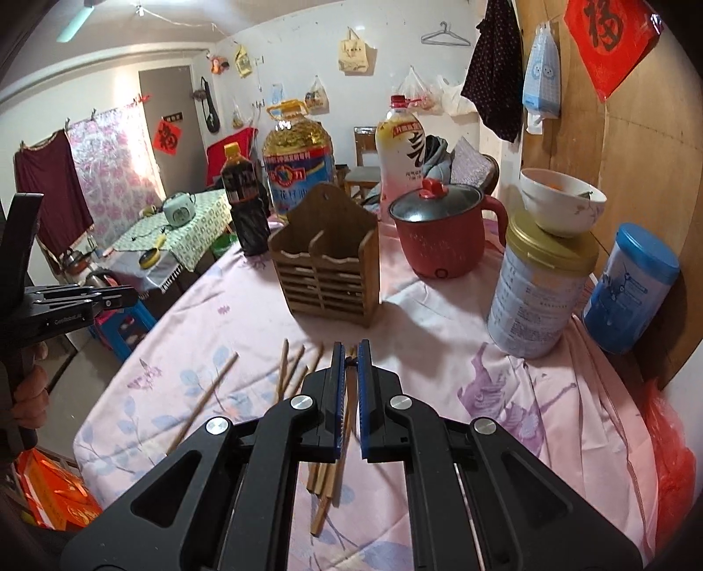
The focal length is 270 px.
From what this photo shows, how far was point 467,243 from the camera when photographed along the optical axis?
16.24 inches

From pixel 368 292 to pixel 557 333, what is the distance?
10.92 inches

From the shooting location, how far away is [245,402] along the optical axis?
315 millimetres

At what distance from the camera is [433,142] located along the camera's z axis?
1.121m

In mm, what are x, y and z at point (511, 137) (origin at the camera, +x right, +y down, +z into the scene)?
(729, -661, 961)

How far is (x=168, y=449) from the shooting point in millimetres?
245

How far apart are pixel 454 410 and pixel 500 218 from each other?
32.1 centimetres

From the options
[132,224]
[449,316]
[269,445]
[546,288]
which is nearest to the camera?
[269,445]

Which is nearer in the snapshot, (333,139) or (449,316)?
(449,316)

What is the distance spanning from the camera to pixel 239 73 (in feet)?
6.906

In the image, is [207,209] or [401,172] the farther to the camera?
[207,209]

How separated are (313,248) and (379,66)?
2.410m

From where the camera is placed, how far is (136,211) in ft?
6.145

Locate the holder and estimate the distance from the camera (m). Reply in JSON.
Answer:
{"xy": [327, 272], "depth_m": 0.370}

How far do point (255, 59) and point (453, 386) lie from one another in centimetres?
318.6

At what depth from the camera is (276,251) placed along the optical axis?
38.0cm

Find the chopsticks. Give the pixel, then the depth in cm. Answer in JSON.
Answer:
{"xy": [291, 374], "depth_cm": 35.0}

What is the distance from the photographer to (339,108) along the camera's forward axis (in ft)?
7.223

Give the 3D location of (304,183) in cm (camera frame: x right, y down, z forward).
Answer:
(-10.8, -21.8, 57.4)
